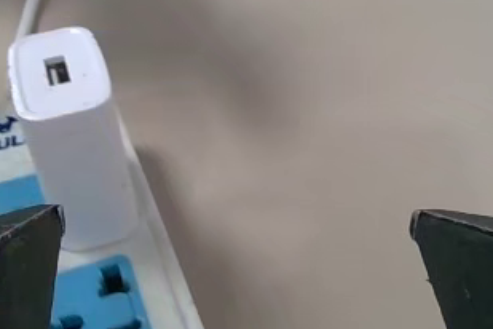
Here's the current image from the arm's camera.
The white charger located at 61,88 is how far from the camera?
=> 15.8 cm
What would you say the width of the white charger located at 61,88 is?
=> 2.2 cm
How long is the white charger located at 61,88 in reality?
=> 6.1 cm
